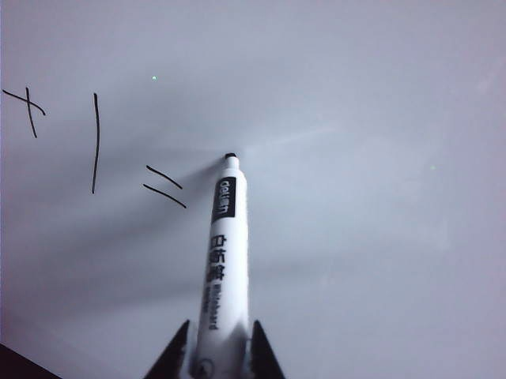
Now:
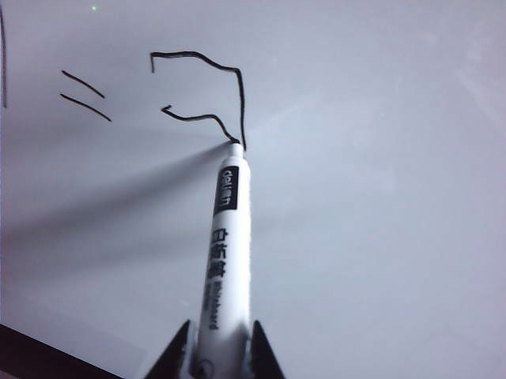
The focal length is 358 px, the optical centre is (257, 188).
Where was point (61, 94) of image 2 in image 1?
[145, 184]
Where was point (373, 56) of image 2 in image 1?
[435, 160]
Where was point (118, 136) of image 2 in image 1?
[192, 220]
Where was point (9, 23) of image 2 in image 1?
[104, 127]
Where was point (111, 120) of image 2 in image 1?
[186, 206]
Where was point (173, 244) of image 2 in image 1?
hidden
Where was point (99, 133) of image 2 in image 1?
[175, 216]
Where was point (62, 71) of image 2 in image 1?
[147, 166]
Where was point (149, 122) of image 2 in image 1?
hidden
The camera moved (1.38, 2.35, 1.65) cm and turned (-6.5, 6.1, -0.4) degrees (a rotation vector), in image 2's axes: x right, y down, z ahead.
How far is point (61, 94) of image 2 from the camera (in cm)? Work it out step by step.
In image 1: (145, 184)
Lens distortion: small
Corrected for the turn = (145, 184) rotated by (6.5, -6.1, 0.4) degrees = (101, 141)
Disparity in y = 141 - 94 = 47 px
Pixels from centre = 141 - 188 = -47 px
Depth = (focal length * move down - pixels from centre * move ahead) / disparity = (358 * 2.35 - (-47) * 1.65) / 47 = (841.3 - (-77.55)) / 47 = 918.85 / 47 = 19.6 cm
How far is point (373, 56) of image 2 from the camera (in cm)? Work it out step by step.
In image 1: (435, 160)
Lens distortion: small
Corrected for the turn = (435, 160) rotated by (6.5, -6.1, 0.4) degrees = (392, 122)
Disparity in y = 122 - 56 = 66 px
Pixels from centre = 122 - 188 = -66 px
Depth = (focal length * move down - pixels from centre * move ahead) / disparity = (358 * 2.35 - (-66) * 1.65) / 66 = (841.3 - (-108.9)) / 66 = 950.2 / 66 = 14.4 cm
